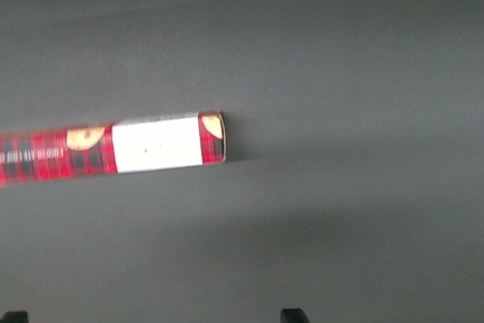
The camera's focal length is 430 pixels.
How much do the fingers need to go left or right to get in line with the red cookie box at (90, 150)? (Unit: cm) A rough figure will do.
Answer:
6 cm to the left to line up with the red cookie box at (90, 150).
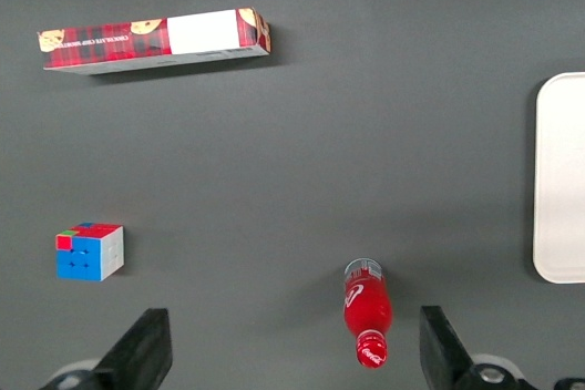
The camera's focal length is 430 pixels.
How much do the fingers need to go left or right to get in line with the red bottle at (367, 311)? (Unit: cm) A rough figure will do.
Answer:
6 cm to the right to line up with the red bottle at (367, 311).
